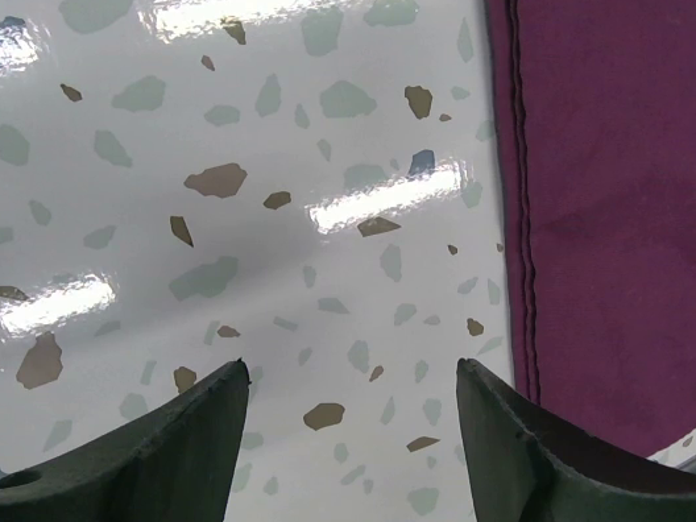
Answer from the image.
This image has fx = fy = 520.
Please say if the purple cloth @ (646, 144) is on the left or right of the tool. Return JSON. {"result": "right"}
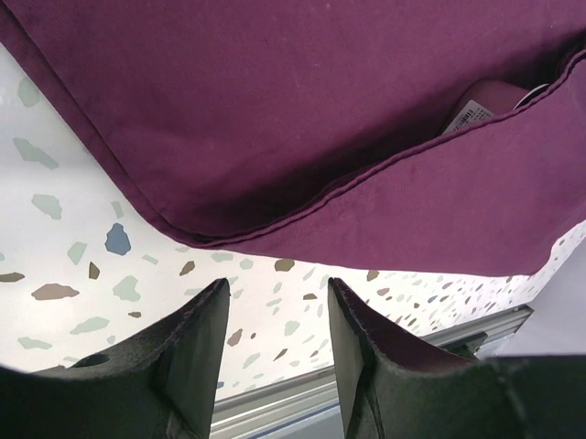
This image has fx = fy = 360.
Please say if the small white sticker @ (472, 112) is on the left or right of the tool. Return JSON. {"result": "right"}
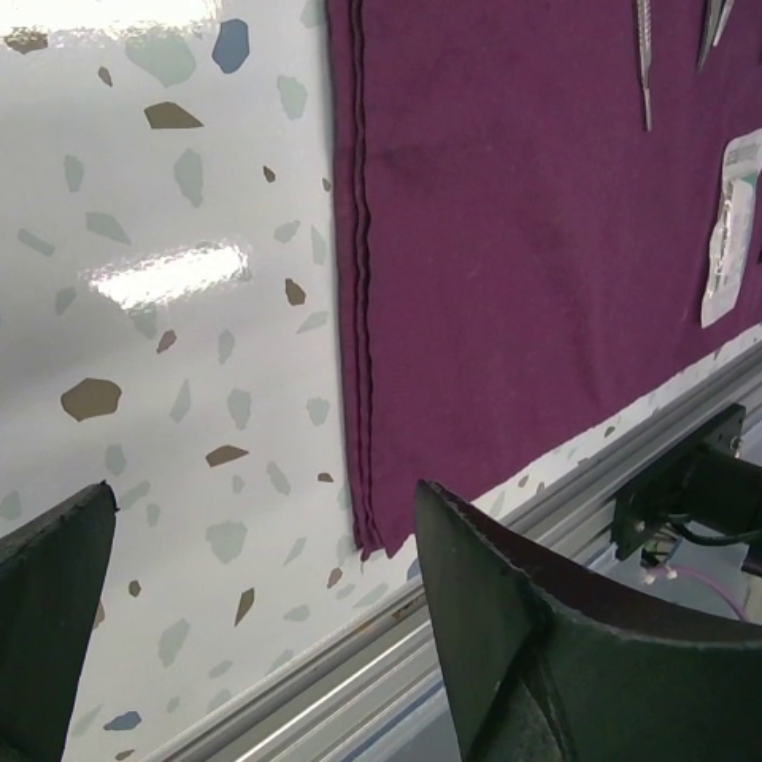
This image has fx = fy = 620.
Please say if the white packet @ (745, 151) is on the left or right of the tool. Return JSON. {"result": "right"}
